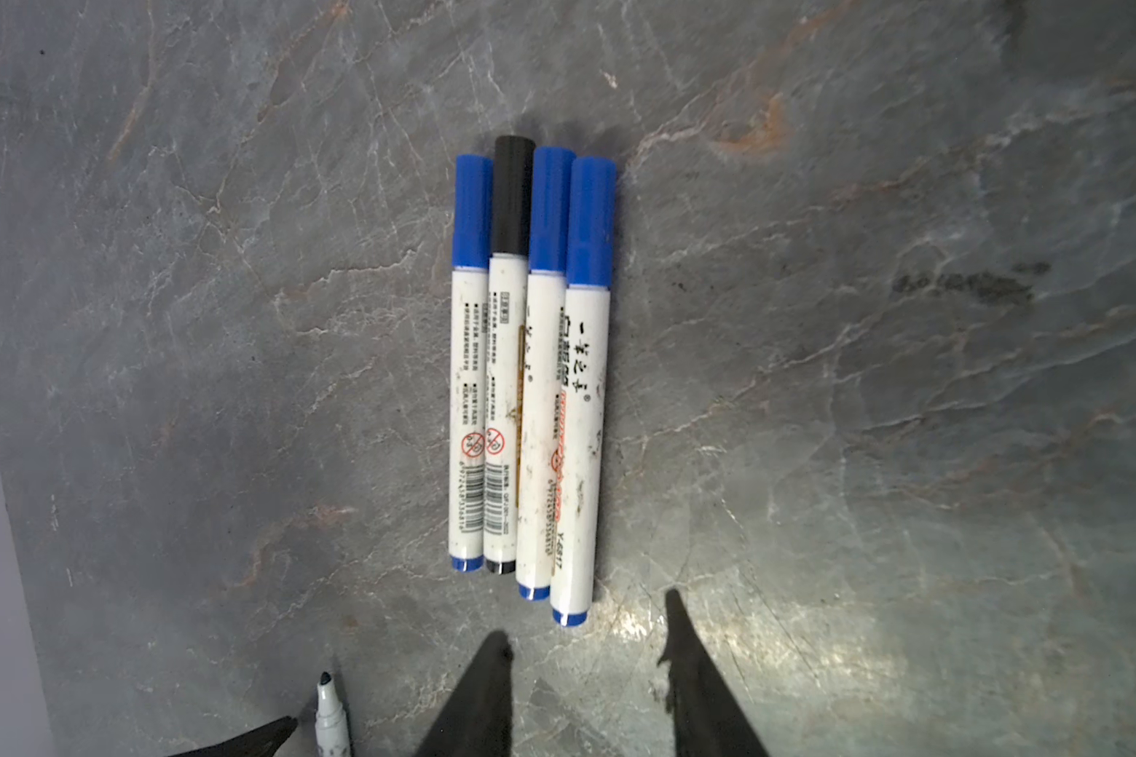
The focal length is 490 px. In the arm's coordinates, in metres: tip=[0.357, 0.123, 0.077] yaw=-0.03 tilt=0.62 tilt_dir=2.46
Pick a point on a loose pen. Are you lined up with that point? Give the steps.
Loose pen: at (335, 744)
Spot straight below the gripper: (688, 533)
Gap right in the picture ≈ -0.171 m
Gap up in the picture ≈ -0.132 m
Picture right, in the arm's axes = (cos(yaw), sin(yaw)) = (cos(-0.03), sin(-0.03)) = (1.000, -0.030)
Picture up, in the arm's axes = (-sin(yaw), cos(yaw)) = (0.030, 1.000)
Move = gap right · picture right + gap up · picture up = -0.171 · (1.000, -0.030) + (-0.132) · (0.030, 1.000) = (-0.175, -0.127) m
Target = tip + move = (0.357, 0.123) + (-0.175, -0.127) = (0.182, -0.004) m
Length of the move = √((-0.175)² + (-0.127)²) = 0.216 m
Lined up (within 0.02 m)? 0.216 ≥ 0.02, so no
